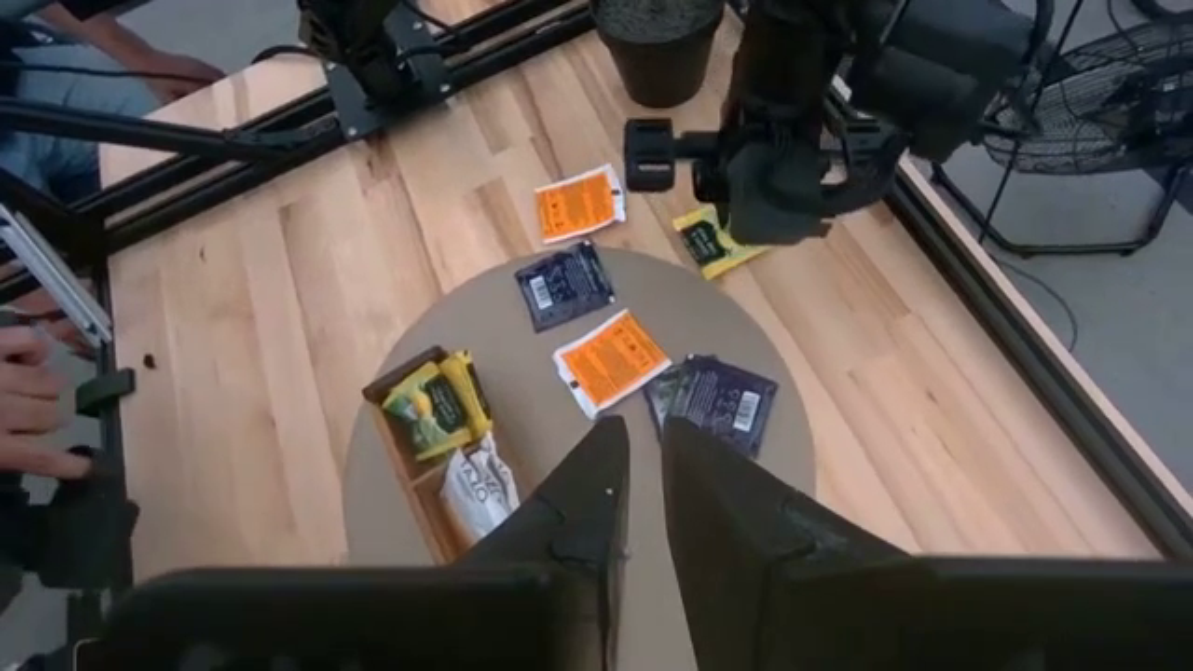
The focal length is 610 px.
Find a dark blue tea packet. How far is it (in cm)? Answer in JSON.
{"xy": [565, 286], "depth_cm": 53.5}
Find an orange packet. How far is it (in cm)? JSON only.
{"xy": [616, 360], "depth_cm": 50.1}
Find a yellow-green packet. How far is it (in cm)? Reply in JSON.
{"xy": [714, 250], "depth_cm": 52.6}
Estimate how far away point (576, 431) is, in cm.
48.9
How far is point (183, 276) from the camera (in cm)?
62.4
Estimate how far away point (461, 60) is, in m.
0.649
